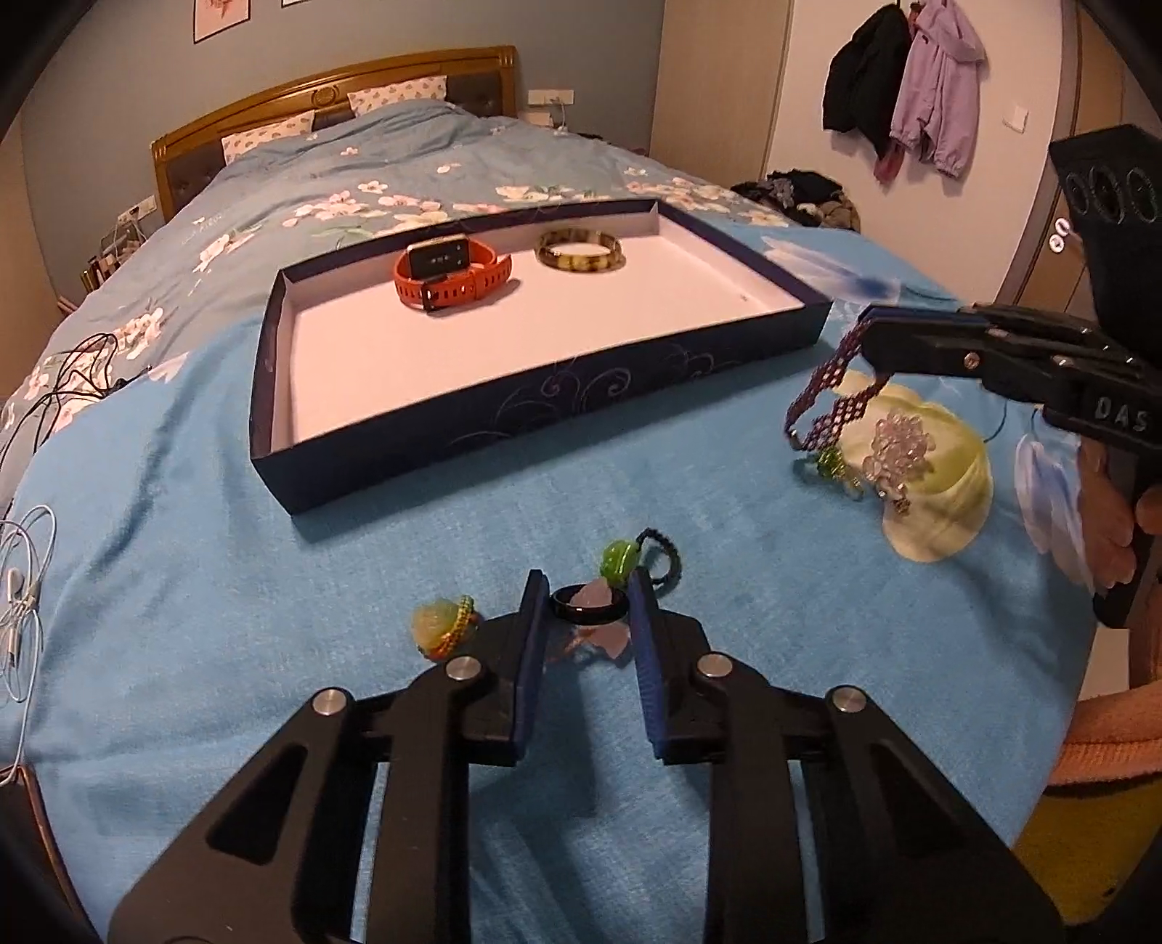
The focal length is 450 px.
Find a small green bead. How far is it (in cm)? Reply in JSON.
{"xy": [619, 558], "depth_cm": 13.3}
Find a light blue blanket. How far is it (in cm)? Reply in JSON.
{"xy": [574, 837], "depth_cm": 8.6}
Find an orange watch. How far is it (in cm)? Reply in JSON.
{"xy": [429, 283], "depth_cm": 22.3}
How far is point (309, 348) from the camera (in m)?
0.212
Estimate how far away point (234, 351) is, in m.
0.211
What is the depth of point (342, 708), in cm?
6.2
